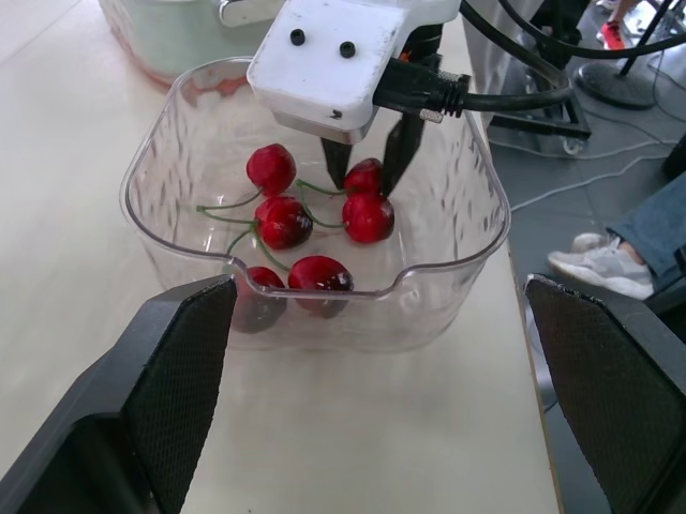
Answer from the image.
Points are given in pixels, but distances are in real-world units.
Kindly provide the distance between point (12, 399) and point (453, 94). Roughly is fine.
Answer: 214 millimeters
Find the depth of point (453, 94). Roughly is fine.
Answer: 147 millimeters
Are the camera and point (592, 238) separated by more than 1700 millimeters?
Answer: No
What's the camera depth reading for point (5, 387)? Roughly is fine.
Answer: 177 millimeters
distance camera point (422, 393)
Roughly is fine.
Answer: 194 millimeters
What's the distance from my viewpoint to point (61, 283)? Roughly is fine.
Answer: 211 millimeters
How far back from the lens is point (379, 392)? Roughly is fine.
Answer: 192 millimeters
